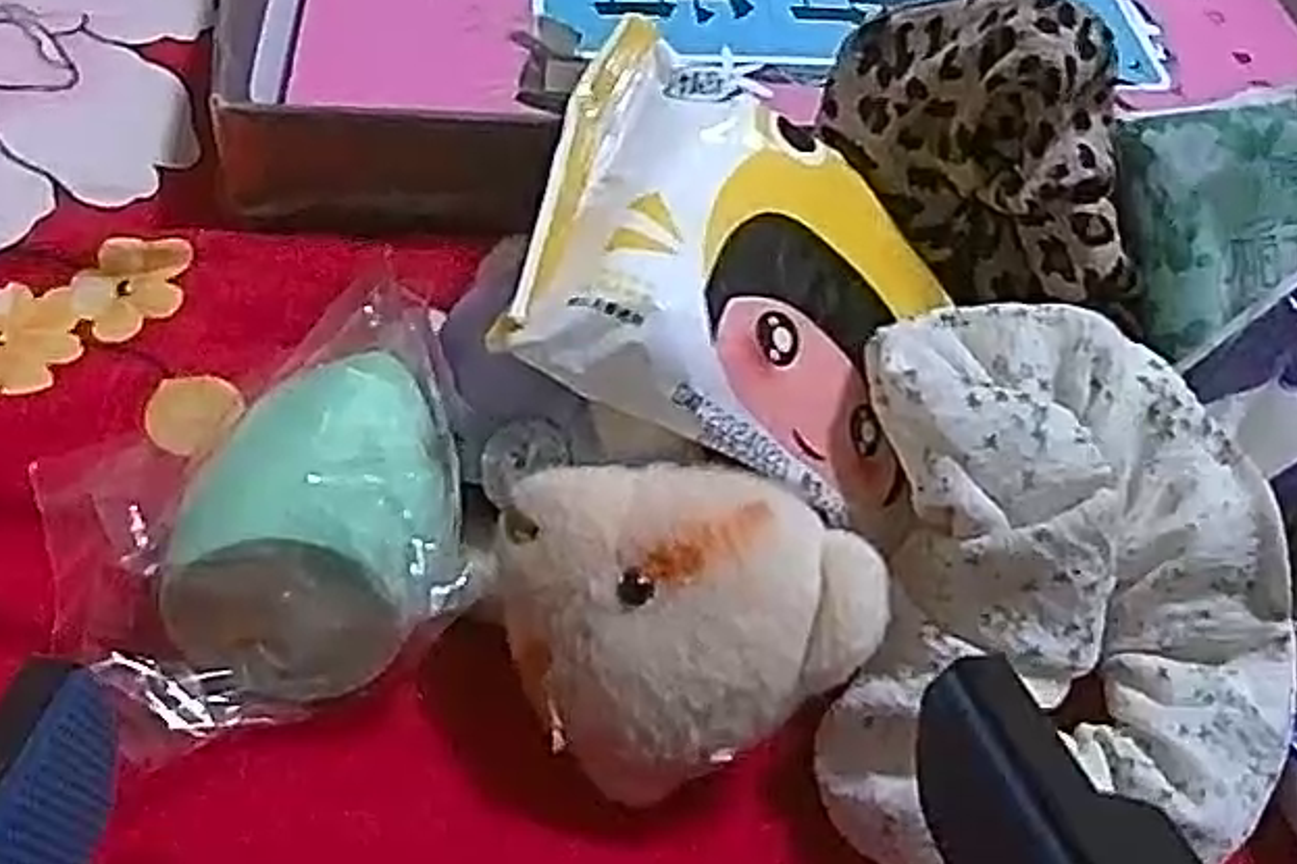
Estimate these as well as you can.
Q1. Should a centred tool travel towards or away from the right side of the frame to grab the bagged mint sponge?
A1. away from

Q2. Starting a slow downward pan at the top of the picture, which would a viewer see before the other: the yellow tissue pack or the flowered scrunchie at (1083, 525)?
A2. the yellow tissue pack

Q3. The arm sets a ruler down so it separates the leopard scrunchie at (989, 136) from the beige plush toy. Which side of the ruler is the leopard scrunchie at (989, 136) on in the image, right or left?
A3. right

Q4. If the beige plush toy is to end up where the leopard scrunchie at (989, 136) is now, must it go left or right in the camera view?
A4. right

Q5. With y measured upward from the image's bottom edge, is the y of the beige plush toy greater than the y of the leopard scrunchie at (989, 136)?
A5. no

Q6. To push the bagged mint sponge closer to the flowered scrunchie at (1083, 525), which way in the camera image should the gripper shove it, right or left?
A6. right

